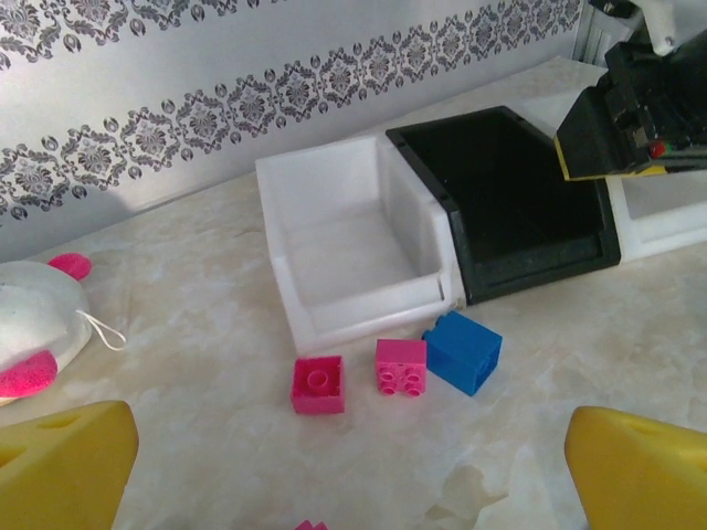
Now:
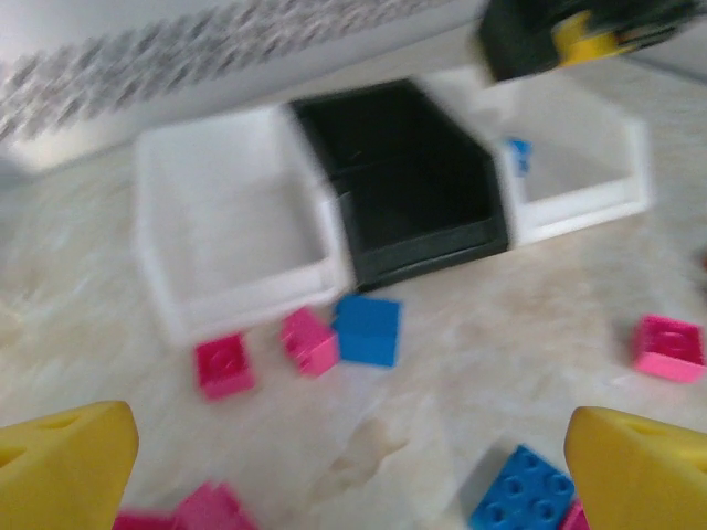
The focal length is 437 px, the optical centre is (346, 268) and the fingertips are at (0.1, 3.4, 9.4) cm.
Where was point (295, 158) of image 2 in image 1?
[402, 179]
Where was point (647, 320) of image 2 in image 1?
out of view
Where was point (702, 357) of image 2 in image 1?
out of view
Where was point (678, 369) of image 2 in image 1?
out of view
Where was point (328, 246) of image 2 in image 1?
[442, 259]
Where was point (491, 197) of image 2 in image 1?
[600, 211]
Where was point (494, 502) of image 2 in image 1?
out of view
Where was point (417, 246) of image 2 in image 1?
[526, 260]
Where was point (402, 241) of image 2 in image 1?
[512, 254]
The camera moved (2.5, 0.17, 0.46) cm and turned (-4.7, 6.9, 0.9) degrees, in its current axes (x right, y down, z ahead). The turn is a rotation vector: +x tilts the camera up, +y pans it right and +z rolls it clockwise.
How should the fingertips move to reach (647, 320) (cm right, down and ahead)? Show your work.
In image 1: out of view, so can't triangulate
Estimated depth ≈ 26.8 cm
Right of the camera ≈ 18.8 cm
Down from the camera ≈ 3.3 cm
Offset = (right, down, depth) − fingertips = (18.8, 3.3, 26.8) − (0.1, 3.4, 9.4) = (18.7, -0.1, 17.4) cm
Would the fingertips close on that exact spot? no
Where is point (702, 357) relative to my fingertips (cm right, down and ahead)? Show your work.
In image 1: out of view, so can't triangulate
Estimated depth ≈ 24.9 cm
Right of the camera ≈ 20.6 cm
Down from the camera ≈ 5.1 cm
Offset = (right, down, depth) − fingertips = (20.6, 5.1, 24.9) − (0.1, 3.4, 9.4) = (20.5, 1.7, 15.5) cm
Would the fingertips close on that exact spot? no
